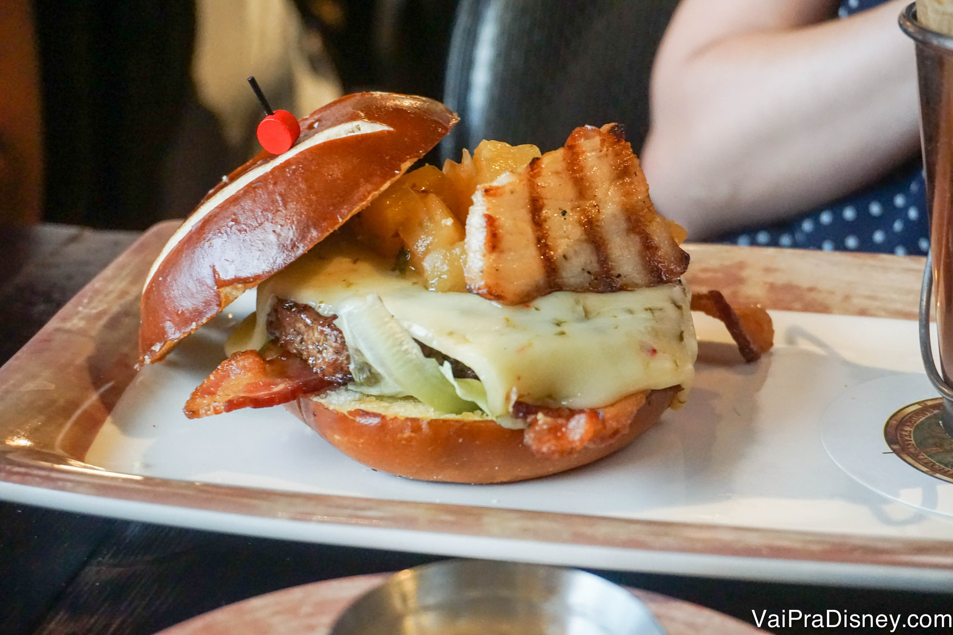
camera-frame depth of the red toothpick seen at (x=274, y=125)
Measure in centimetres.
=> 36.5 cm
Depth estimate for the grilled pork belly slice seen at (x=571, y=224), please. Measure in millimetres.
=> 350 mm
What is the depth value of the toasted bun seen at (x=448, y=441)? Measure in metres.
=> 0.339 m
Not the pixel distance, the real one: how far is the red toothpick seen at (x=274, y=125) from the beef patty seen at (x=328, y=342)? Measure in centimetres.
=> 6.3 cm
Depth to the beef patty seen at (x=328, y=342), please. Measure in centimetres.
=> 35.6 cm
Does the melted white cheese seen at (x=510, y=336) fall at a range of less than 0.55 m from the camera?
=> Yes
